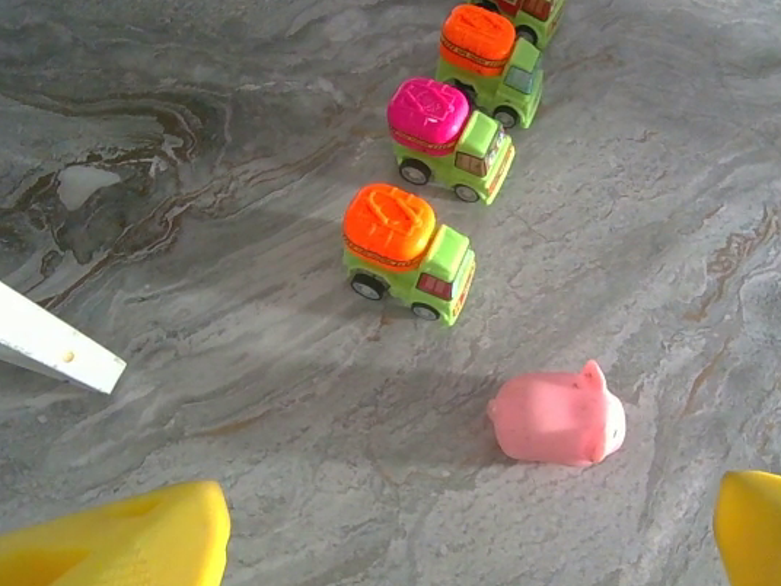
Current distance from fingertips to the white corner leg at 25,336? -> 12.1 cm
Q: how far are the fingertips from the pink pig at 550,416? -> 9.4 cm
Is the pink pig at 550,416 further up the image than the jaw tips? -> yes
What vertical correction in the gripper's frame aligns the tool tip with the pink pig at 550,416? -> 4.3 cm down
